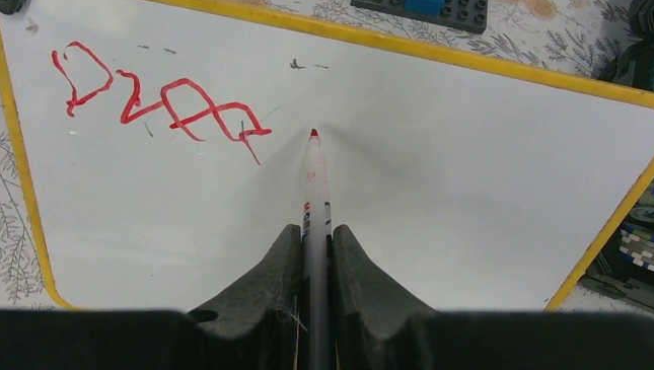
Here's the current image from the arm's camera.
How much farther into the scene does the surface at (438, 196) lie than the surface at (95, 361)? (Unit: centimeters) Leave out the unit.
18
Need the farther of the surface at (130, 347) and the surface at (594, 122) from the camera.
surface at (594, 122)
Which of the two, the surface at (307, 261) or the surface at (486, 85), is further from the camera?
surface at (486, 85)
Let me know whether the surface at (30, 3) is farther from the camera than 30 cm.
No.
